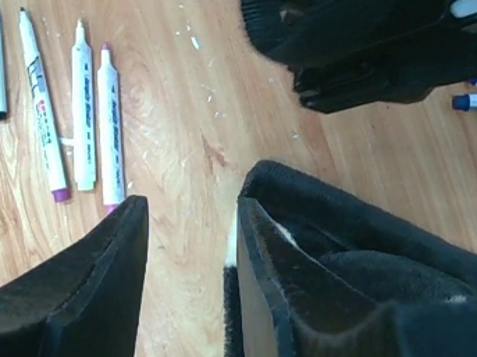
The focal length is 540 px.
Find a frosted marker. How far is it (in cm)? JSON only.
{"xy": [43, 113], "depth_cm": 34.6}
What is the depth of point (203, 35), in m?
0.351
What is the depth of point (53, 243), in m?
0.345
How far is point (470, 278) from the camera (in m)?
0.297
